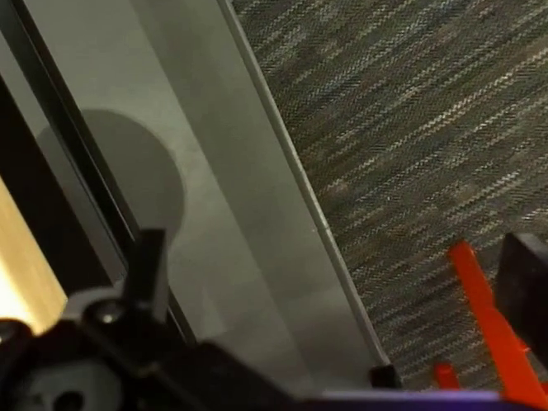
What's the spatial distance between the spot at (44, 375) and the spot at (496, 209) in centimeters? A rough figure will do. 120 cm
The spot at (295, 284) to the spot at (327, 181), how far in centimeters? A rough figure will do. 24 cm
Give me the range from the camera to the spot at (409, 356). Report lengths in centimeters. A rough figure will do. 132 cm
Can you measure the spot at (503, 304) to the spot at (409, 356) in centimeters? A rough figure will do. 121 cm
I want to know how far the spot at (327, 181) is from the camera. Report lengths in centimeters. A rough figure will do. 124 cm
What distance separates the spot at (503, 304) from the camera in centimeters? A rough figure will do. 16 cm
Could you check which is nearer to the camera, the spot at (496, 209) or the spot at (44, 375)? the spot at (44, 375)
